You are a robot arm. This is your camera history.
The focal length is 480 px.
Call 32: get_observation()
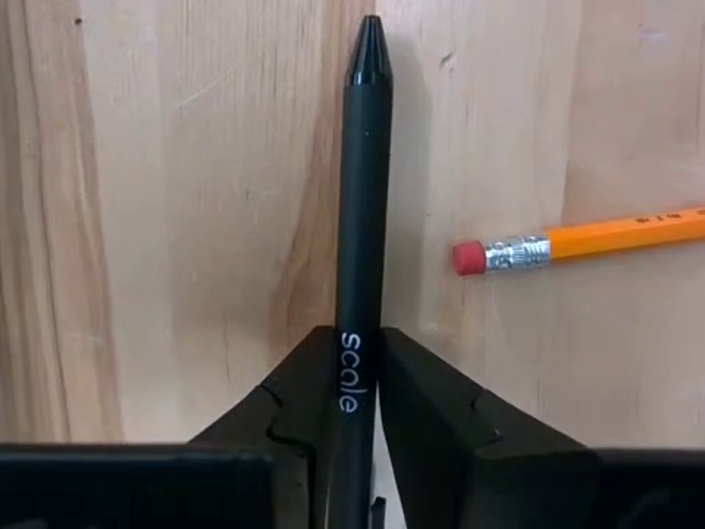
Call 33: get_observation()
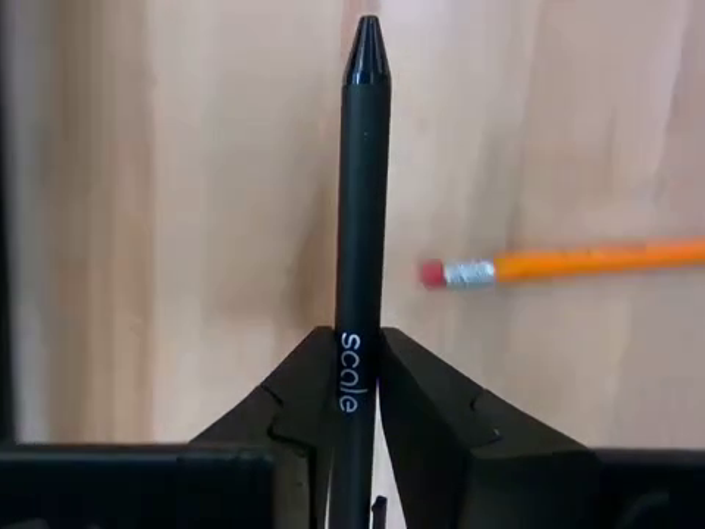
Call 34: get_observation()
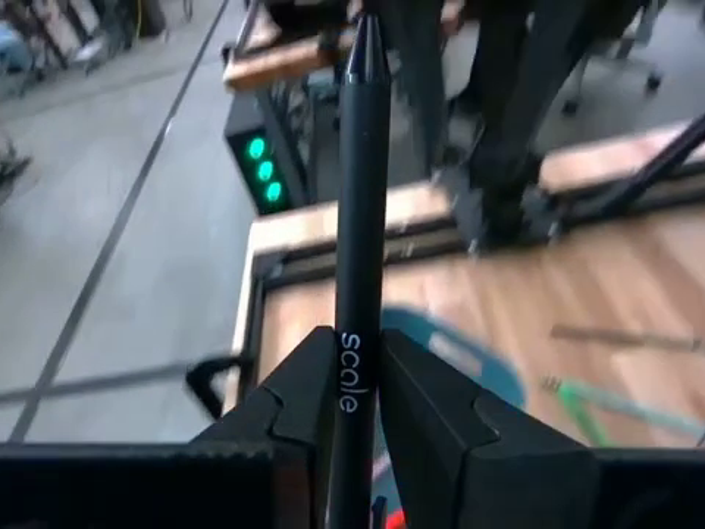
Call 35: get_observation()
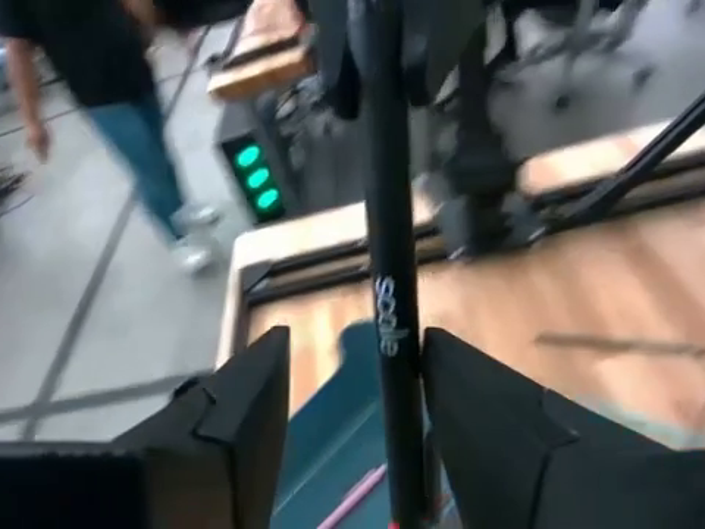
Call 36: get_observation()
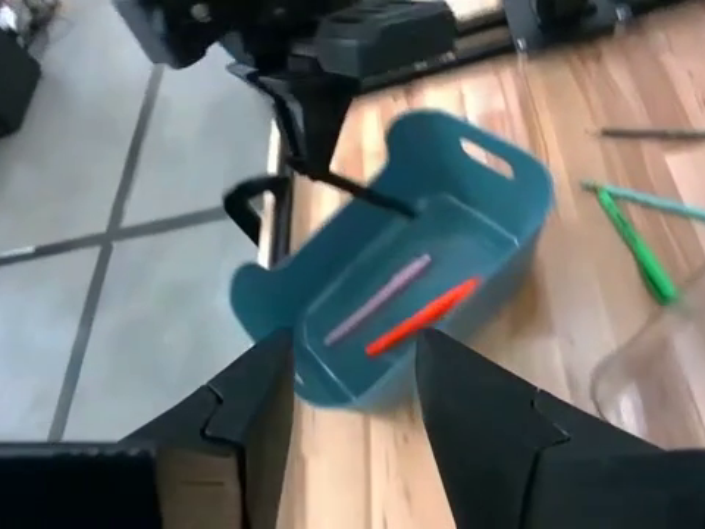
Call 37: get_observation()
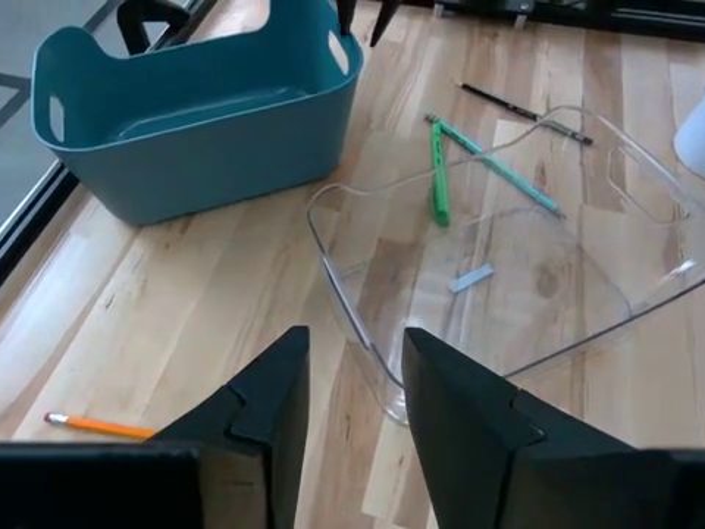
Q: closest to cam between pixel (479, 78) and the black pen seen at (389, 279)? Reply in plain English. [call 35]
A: The closer one is the black pen seen at (389, 279).
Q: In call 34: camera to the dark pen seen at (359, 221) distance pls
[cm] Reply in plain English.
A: Roughly 9.4 centimeters.
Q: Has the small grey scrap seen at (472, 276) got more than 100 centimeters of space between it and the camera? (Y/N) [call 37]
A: N
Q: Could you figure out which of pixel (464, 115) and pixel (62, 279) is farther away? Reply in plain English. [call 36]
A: Farther: pixel (62, 279)
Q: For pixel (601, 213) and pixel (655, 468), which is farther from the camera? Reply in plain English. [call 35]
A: It would be pixel (601, 213).
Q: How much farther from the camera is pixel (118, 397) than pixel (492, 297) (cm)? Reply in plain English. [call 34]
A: About 120.2 centimeters.
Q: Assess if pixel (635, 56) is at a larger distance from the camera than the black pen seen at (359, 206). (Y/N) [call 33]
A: Y
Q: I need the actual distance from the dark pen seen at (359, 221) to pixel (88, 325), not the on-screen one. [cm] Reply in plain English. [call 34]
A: About 247.4 centimeters apart.
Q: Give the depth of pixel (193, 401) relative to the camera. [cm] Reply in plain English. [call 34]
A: About 173.8 centimeters from the camera.
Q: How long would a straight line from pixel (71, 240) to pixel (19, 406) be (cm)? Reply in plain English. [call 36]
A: Roughly 80.8 centimeters.
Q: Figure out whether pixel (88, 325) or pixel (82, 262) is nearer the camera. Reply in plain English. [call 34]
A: The closer one is pixel (88, 325).
